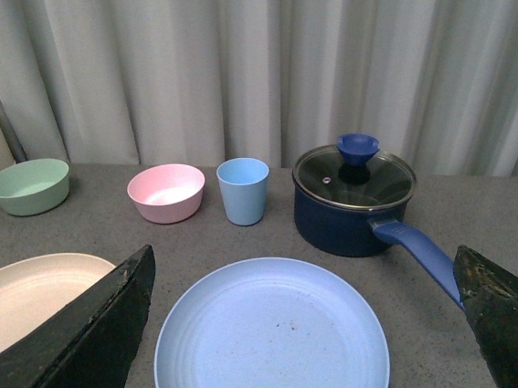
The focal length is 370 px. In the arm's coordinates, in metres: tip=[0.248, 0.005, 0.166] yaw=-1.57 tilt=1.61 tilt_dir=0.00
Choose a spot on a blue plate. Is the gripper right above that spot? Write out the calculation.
Blue plate: at (271, 329)
Spot straight below the gripper: below the image
Error right in the image ≈ -0.011 m
Error up in the image ≈ 0.194 m
Image right, in the arm's axes = (cos(yaw), sin(yaw)) = (cos(-1.57), sin(-1.57)) = (0.001, -1.000)
Image up, in the arm's axes = (-sin(yaw), cos(yaw)) = (1.000, 0.001)
Move = error right × image right + error up × image up = -0.011 × (0.001, -1.000) + 0.194 × (1.000, 0.001) = (0.194, 0.011) m
Target = tip + move = (0.248, 0.005) + (0.194, 0.011) = (0.442, 0.016) m
Distance to move = √(0.194² + 0.011²) = 0.194 m
Lined up (within 0.02 m)? 0.194 ≥ 0.02, so no
